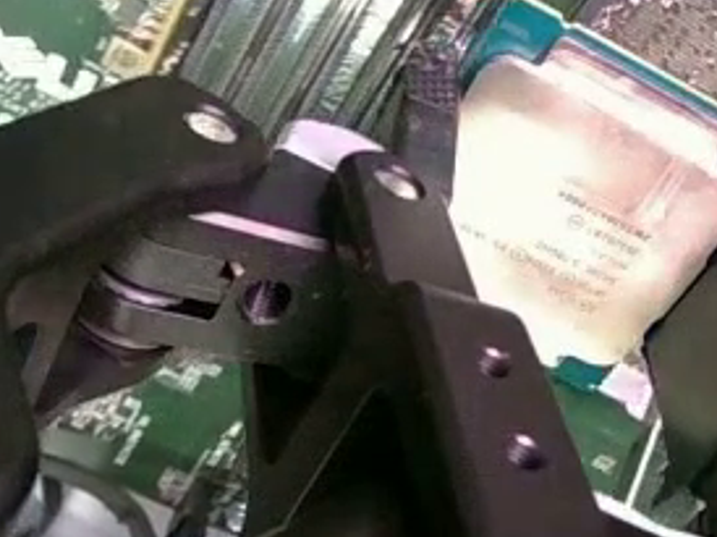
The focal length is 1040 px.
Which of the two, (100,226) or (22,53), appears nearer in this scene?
(100,226)

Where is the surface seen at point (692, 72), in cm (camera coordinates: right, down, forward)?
(5.5, -3.2, 16.6)

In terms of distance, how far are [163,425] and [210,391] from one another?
16mm

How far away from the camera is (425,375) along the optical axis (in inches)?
3.19

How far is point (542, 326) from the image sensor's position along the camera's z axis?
0.155 metres

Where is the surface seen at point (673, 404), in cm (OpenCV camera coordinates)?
(4.4, 1.9, 14.0)

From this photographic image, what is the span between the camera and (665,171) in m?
0.138

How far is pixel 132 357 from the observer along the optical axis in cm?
10.3

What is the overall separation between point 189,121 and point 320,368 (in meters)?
0.029

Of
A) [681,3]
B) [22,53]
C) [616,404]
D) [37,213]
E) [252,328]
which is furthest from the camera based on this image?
[616,404]

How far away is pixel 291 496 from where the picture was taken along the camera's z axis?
3.82 inches

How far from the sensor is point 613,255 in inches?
5.77

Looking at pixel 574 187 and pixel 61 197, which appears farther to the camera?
pixel 574 187

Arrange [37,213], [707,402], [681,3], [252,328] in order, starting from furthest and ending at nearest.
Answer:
[681,3]
[707,402]
[252,328]
[37,213]

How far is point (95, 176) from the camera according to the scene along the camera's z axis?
3.65 inches

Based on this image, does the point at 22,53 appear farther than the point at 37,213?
Yes

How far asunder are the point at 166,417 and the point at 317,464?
146 mm

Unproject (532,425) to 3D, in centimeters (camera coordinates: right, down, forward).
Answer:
(1.4, 1.2, 8.0)

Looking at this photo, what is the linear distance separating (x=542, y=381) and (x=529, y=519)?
0.017 meters

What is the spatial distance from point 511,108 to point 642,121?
18mm

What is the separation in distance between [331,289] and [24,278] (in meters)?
0.035

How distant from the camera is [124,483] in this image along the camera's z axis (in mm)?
249

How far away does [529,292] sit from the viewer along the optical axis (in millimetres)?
152
